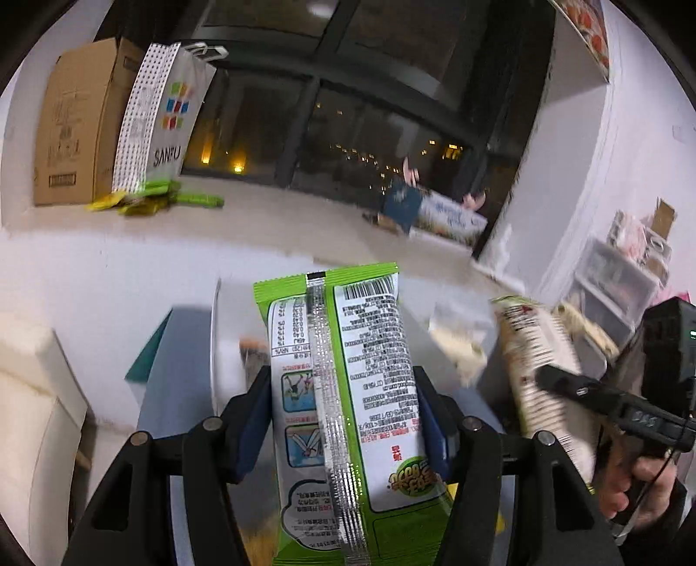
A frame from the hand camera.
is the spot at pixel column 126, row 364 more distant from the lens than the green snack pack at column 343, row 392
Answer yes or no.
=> yes
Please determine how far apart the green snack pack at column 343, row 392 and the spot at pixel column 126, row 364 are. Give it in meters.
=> 0.567
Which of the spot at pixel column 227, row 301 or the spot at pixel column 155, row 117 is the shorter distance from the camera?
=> spot at pixel column 227, row 301
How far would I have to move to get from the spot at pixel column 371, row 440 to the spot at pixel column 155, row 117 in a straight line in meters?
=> 0.721
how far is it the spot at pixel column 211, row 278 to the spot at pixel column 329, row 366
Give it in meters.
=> 0.376
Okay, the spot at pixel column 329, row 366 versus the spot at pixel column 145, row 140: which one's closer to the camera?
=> spot at pixel column 329, row 366
